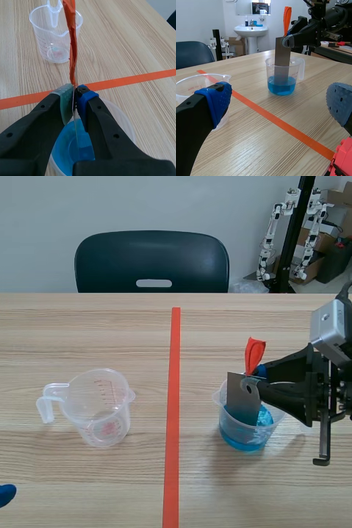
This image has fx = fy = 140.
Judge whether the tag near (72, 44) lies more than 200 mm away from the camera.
nope
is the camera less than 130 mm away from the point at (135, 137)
nope
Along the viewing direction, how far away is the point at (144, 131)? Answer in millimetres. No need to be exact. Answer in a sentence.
The camera is separated from the point at (144, 131) by 249 mm.
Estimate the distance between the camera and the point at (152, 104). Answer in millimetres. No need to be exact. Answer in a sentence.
The photo places the point at (152, 104) at a depth of 283 mm.
